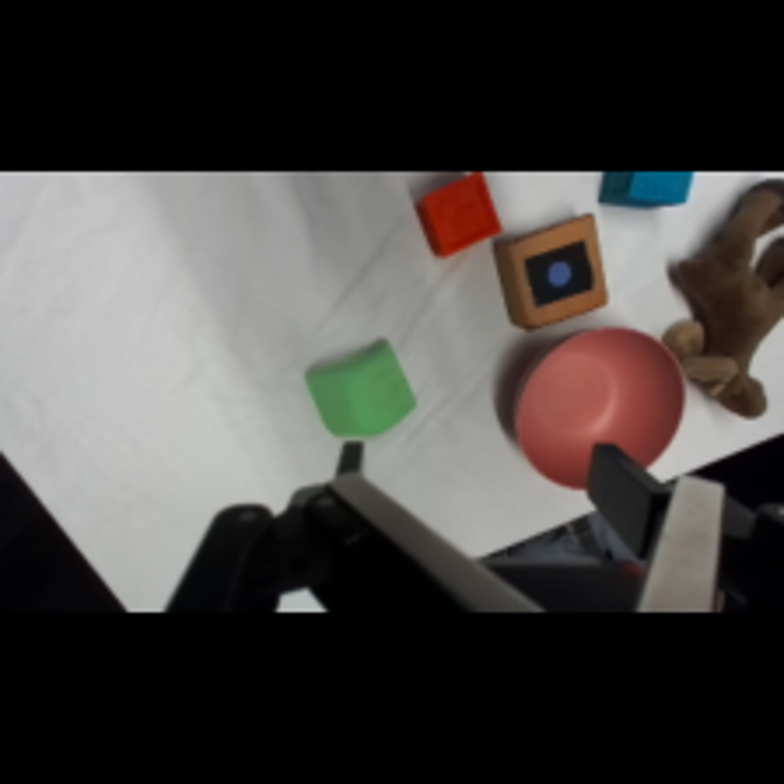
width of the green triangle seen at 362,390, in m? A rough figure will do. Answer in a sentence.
To grasp the green triangle seen at 362,390, the gripper must open about 0.10 meters.

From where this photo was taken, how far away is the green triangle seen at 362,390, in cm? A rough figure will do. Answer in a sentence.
From where the picture was taken, the green triangle seen at 362,390 is about 42 centimeters away.

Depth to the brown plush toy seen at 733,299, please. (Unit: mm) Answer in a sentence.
Relative to the camera, the brown plush toy seen at 733,299 sits at a depth of 421 millimeters.

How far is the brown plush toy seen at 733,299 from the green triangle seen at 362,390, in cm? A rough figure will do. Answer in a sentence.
The distance separating the brown plush toy seen at 733,299 and the green triangle seen at 362,390 is roughly 38 centimeters.

